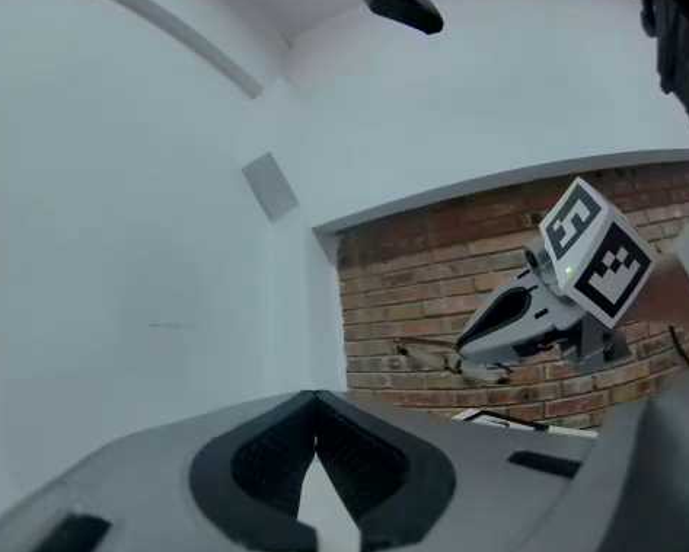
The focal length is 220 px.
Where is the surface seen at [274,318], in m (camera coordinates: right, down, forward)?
(-0.240, 0.147, 0.722)

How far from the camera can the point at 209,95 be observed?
618mm

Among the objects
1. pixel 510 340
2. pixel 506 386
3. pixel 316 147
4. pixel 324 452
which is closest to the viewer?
pixel 324 452

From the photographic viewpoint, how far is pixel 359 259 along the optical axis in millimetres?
864

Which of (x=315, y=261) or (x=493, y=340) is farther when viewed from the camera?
(x=315, y=261)

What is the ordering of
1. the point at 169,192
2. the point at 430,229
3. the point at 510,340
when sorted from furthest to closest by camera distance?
the point at 430,229 → the point at 169,192 → the point at 510,340

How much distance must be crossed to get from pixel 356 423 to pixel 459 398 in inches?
29.12

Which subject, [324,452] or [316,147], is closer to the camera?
[324,452]

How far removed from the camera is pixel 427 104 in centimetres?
68.0

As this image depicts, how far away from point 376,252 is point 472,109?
617 mm

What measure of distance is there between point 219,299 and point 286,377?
33.5cm

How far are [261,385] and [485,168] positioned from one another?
37.52 inches

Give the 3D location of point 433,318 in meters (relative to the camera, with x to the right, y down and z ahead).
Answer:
(0.296, 0.138, 0.710)

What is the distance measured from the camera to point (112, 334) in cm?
29.0

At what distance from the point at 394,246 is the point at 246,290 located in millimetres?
541

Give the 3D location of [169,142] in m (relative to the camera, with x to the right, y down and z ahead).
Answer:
(-0.494, -0.404, 0.465)

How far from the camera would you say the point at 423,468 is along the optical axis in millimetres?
47

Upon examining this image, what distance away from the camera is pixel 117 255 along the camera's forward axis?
12.78 inches

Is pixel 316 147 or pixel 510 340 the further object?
pixel 316 147

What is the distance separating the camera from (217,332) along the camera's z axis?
527 mm

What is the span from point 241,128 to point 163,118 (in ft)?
1.170

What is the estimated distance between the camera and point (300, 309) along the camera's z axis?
27.24 inches

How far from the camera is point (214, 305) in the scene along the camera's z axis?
0.537 meters
